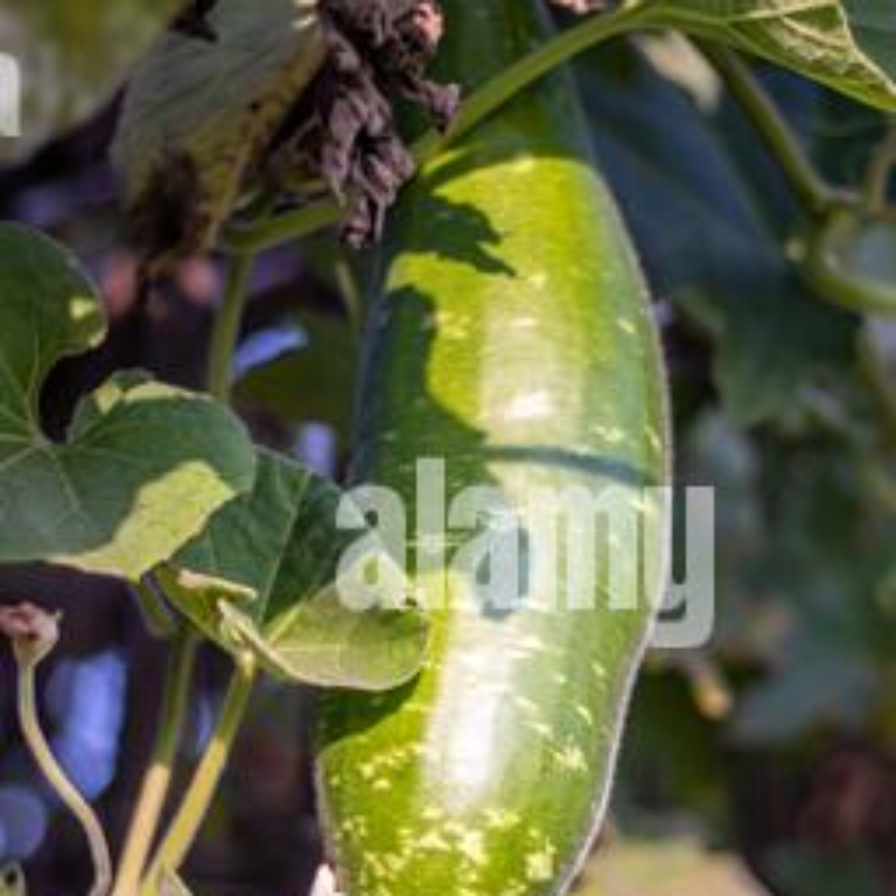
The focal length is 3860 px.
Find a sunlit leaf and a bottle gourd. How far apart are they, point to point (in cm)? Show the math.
Sunlit leaf: pixel (292, 586), depth ≈ 136.6 cm
Bottle gourd: pixel (530, 435), depth ≈ 136.8 cm
Gap in the image plane ≈ 10.0 cm
Depth gap = 136.8 − 136.6 = 0.2 cm
Distance = √(gap in the image plane² + depth gap²) = √(10.0² + 0.2²) = 10.0 cm
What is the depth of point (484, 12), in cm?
147.2
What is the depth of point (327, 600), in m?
1.335
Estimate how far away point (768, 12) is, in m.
1.339
